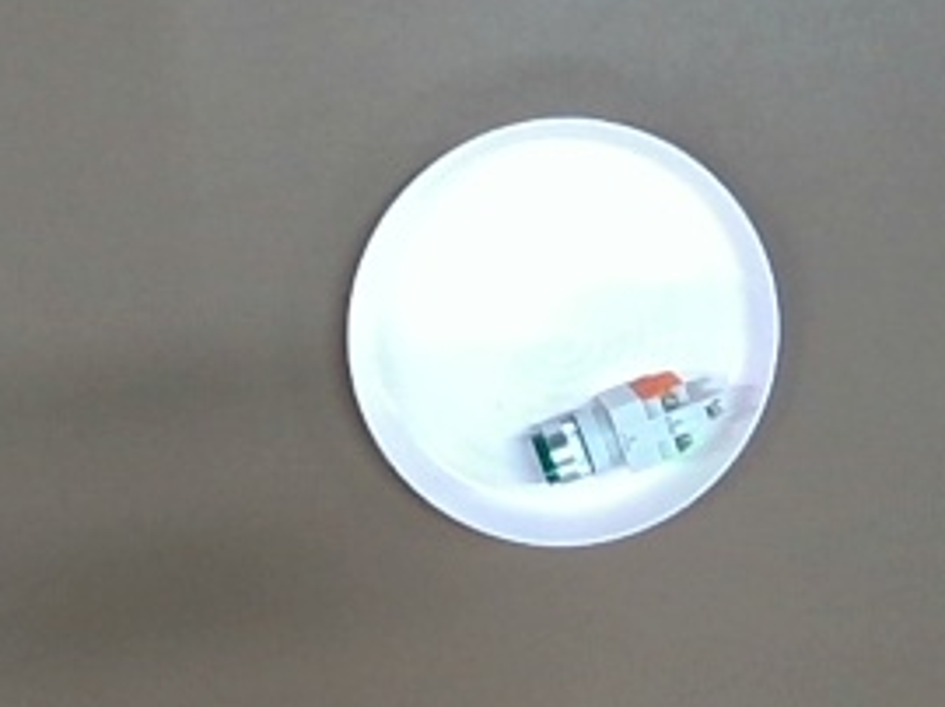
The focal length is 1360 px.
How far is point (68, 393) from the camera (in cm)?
60.0
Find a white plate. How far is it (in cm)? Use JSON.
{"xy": [565, 257], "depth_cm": 58.9}
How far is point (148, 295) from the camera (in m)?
0.594
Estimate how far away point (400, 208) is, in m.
0.577
